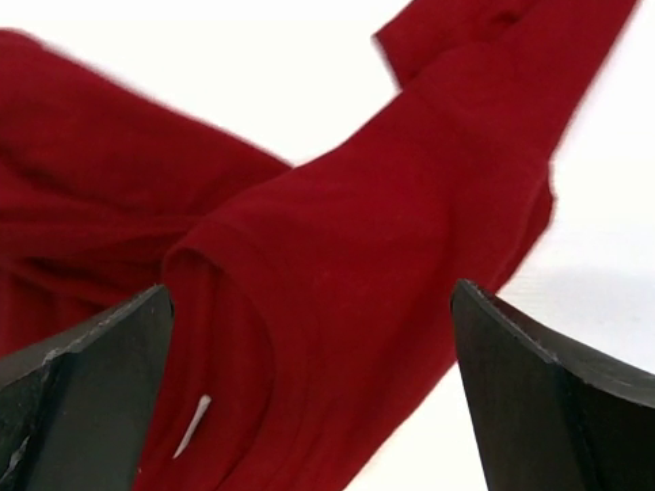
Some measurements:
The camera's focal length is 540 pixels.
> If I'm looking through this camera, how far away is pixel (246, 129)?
Roughly 0.290 m.
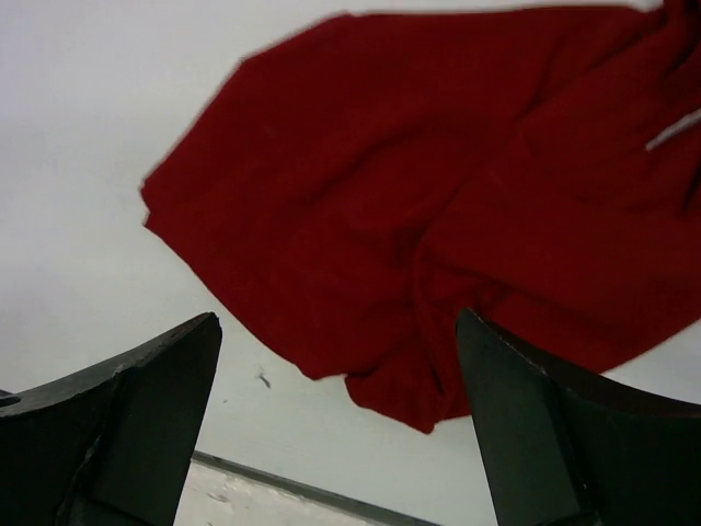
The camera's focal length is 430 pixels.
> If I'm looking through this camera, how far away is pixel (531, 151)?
Roughly 0.255 m.
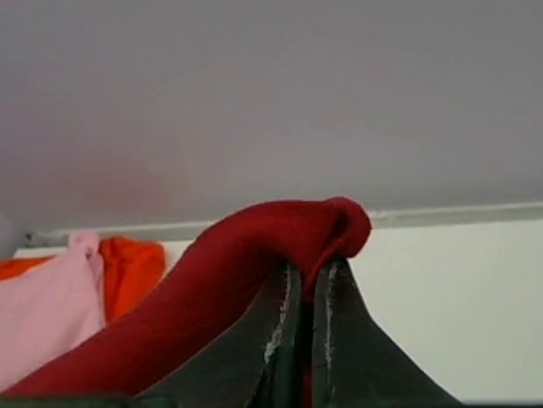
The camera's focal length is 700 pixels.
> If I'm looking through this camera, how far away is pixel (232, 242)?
Roughly 0.154 m.
